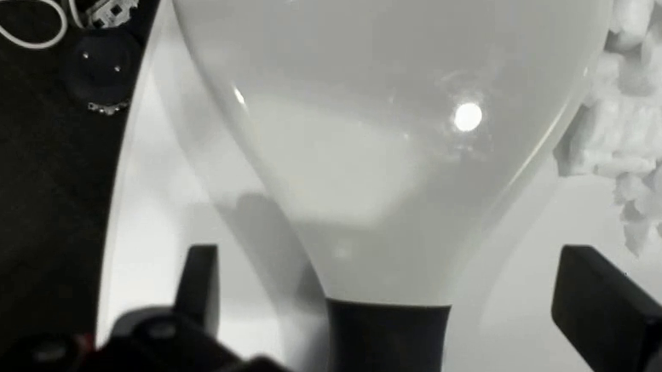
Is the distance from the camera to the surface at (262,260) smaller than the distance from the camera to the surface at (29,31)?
Yes.

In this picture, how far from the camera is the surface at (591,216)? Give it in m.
The camera is 0.231 meters from the surface at (591,216).

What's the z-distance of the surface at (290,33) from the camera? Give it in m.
0.195 meters or so.

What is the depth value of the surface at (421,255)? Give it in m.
That's 0.202 meters.

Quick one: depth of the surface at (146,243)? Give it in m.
Maybe 0.199 meters.

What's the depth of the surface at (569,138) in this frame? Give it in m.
Its depth is about 0.227 meters.

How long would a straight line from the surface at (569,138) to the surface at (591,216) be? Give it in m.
Somewhere around 0.029 meters.

